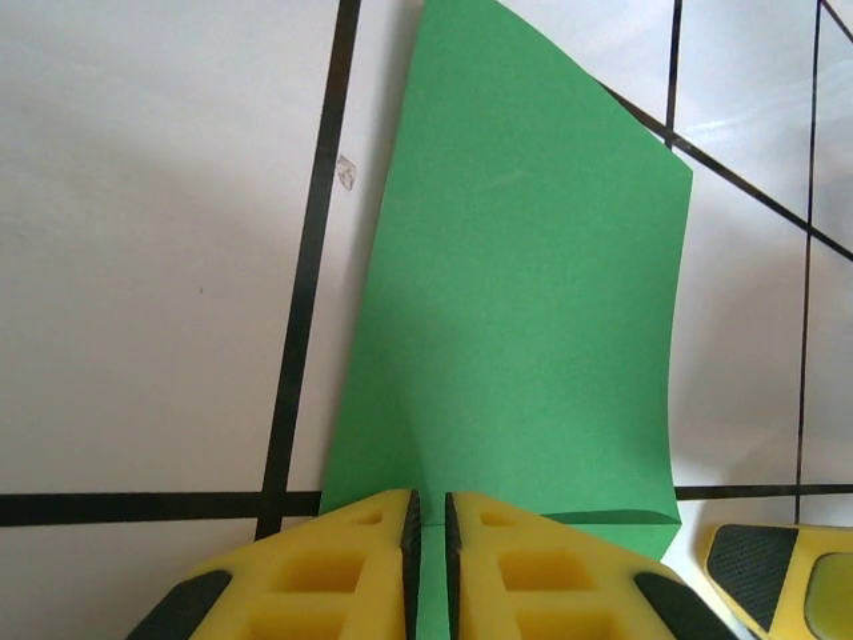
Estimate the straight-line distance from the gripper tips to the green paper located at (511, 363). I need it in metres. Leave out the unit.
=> 0.034
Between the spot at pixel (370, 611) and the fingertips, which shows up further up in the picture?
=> the fingertips
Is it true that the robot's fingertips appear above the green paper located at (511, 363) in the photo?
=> no
